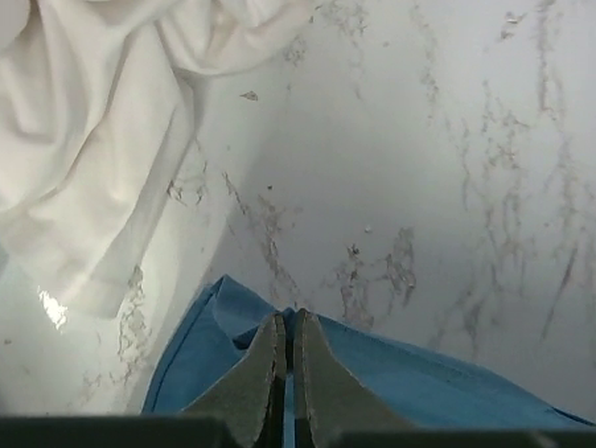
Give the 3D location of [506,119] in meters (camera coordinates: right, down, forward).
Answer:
(0.160, -0.080, 0.402)

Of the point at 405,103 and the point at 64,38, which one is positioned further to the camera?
the point at 405,103

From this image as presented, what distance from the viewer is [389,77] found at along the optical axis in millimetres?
375

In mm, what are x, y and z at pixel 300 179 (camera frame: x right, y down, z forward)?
(2, -31, 366)

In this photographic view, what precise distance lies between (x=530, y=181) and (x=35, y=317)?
0.377m

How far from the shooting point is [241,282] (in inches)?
14.27

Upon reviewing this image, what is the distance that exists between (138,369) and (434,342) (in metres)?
0.226

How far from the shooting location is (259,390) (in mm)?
88

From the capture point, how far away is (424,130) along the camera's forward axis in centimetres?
38.6

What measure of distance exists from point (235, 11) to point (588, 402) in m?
0.437

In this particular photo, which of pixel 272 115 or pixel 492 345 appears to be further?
pixel 492 345

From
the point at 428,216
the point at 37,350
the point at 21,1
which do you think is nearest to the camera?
the point at 21,1

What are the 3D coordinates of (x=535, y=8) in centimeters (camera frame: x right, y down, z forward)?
(17.9, -16.2, 39.9)

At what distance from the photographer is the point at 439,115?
38.8 cm

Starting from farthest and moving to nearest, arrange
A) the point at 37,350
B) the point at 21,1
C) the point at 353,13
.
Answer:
the point at 353,13 → the point at 37,350 → the point at 21,1

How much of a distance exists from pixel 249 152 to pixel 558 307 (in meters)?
0.291

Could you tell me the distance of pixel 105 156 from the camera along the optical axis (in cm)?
26.9

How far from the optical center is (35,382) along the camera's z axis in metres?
0.334

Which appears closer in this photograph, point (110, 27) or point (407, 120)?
point (110, 27)

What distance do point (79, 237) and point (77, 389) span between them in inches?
5.35

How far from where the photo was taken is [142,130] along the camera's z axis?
0.268 meters

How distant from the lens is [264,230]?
363mm

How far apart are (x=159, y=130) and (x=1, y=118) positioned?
0.074 meters
